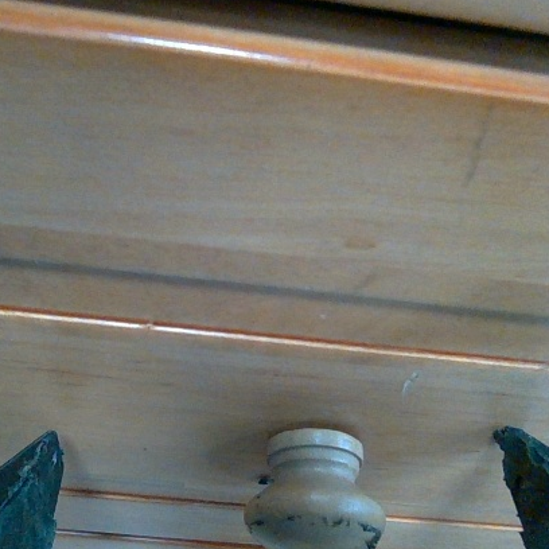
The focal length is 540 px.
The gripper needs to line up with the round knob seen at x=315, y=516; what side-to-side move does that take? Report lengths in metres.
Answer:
0.006 m to the right.
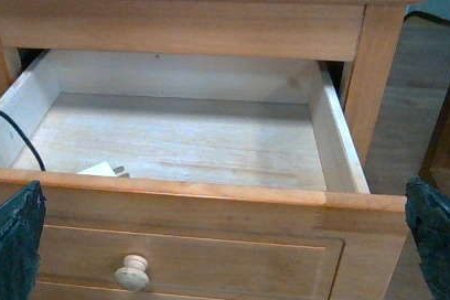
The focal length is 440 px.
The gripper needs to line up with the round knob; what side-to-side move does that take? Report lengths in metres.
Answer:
0.043 m to the left.
